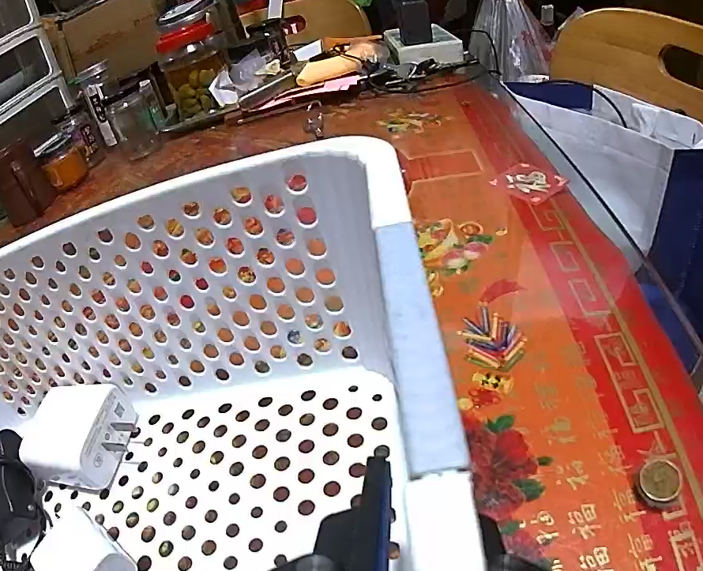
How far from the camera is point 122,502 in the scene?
207 mm

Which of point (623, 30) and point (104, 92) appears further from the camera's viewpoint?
point (104, 92)

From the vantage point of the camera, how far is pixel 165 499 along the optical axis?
0.204 meters

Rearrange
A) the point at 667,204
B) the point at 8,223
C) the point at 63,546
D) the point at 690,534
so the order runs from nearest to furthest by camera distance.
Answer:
the point at 690,534 → the point at 63,546 → the point at 667,204 → the point at 8,223

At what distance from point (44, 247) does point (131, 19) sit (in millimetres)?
988

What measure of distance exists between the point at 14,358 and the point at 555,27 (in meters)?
0.908

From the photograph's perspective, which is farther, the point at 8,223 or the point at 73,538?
the point at 8,223

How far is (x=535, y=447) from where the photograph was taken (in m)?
0.196

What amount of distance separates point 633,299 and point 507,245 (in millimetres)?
91

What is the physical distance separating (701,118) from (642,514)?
0.503m

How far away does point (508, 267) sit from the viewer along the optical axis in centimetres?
29.1

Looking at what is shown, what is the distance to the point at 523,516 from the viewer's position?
17.4 centimetres

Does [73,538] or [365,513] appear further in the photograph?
[73,538]

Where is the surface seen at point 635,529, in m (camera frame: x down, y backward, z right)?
(0.097, -0.154, 0.115)

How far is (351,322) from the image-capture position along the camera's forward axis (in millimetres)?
222

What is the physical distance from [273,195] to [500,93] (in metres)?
0.446

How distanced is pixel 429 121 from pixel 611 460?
407 millimetres

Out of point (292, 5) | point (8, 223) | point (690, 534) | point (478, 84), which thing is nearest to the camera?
point (690, 534)

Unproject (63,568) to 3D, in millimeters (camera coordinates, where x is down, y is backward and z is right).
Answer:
(121, -164, -136)

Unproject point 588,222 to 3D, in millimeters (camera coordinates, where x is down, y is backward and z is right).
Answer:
(-48, -311, 165)

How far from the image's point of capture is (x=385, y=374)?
0.231 m

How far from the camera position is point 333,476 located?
0.647ft

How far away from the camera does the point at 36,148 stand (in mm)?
608
